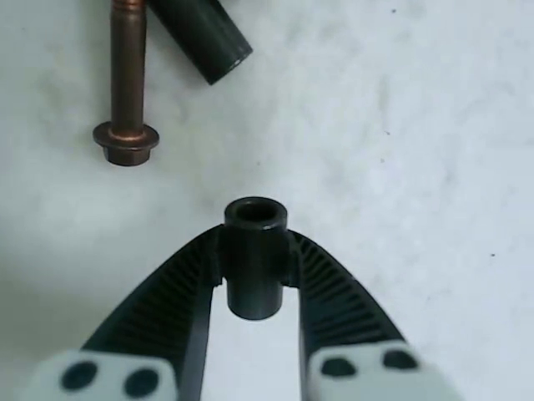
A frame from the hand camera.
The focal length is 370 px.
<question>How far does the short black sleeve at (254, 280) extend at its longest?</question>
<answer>4.2 centimeters.</answer>
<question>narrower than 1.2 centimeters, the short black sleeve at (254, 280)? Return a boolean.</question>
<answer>False</answer>
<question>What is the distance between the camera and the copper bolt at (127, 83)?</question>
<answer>11.9 centimeters.</answer>
